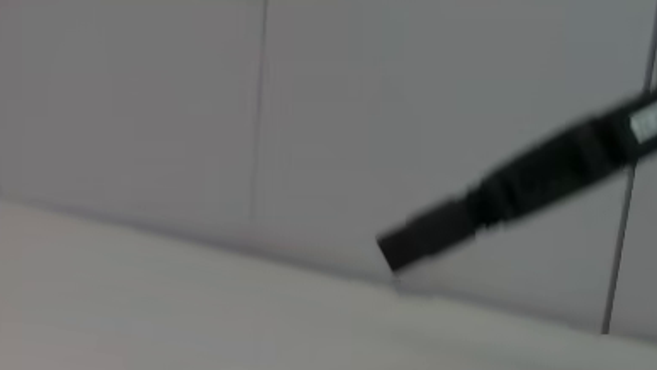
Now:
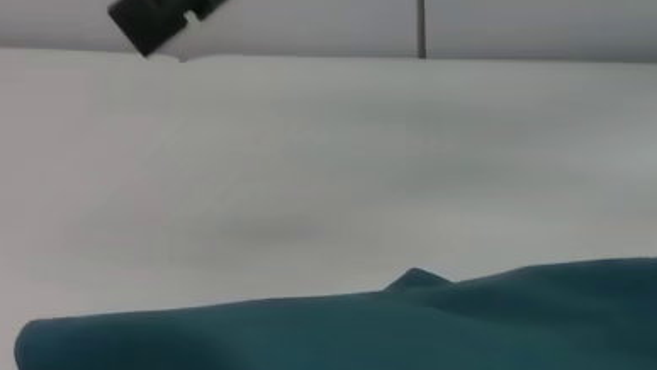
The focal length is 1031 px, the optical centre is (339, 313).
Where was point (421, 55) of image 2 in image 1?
[604, 331]
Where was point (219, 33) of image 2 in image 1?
[444, 279]
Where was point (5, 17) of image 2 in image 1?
[276, 235]
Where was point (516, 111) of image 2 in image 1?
out of view
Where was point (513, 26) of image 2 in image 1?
out of view
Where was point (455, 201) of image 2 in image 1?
out of view
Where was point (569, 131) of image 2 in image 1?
out of view
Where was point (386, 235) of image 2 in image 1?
out of view
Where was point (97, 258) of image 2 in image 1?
out of view
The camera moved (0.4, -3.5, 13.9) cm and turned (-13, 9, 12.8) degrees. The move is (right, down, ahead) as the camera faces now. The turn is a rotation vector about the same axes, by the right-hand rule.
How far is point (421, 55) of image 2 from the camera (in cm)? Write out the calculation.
In image 1: (604, 331)
Lens distortion: small
Without the rotation = (604, 331) rotated by (13, -9, -12.8) degrees = (413, 56)
Parallax in x = 413 - 421 = -8 px, too small to triangulate
Estimated depth ~ 76.1 cm
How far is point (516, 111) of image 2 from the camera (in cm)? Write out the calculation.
In image 1: out of view, so can't triangulate
Estimated depth ~ 63.5 cm
